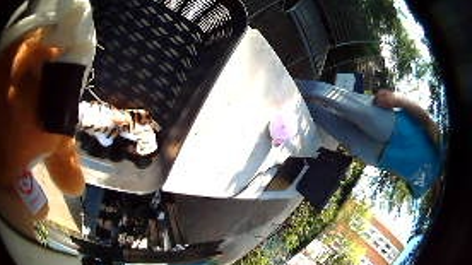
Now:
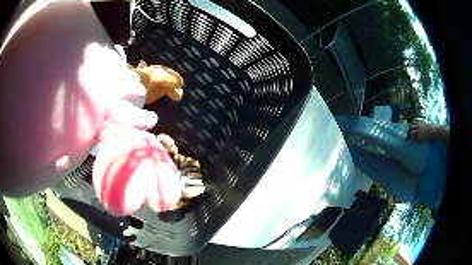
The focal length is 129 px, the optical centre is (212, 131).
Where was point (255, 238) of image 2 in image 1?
[223, 186]
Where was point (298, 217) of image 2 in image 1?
[261, 165]
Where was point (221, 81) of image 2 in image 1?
[175, 34]
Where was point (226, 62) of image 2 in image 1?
[180, 17]
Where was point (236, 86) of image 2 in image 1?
[189, 38]
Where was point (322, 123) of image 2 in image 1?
[275, 76]
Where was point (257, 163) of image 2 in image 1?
[202, 89]
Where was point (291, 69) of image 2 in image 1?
[232, 17]
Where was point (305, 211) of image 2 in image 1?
[267, 158]
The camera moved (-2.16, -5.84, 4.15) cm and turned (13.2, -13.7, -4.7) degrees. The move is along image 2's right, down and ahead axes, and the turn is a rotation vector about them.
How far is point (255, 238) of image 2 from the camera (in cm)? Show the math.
In image 1: (223, 186)
Lens distortion: too large to triangulate
Estimated depth ≈ 38.4 cm
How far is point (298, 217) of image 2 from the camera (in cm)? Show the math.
In image 1: (261, 165)
Lens distortion: too large to triangulate
Estimated depth ≈ 40.4 cm
